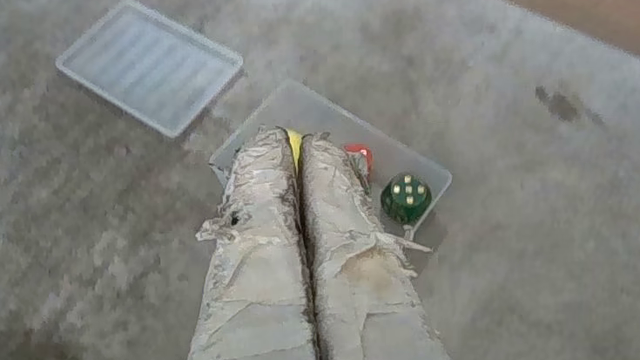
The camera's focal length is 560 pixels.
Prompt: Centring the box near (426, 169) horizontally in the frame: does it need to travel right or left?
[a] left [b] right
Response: a

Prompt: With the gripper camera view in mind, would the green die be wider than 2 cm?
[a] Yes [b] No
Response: a

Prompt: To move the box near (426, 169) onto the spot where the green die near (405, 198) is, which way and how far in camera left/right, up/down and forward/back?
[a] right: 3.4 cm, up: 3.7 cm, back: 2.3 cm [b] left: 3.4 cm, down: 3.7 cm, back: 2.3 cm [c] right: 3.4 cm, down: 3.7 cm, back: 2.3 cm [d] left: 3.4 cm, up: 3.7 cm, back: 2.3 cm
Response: b

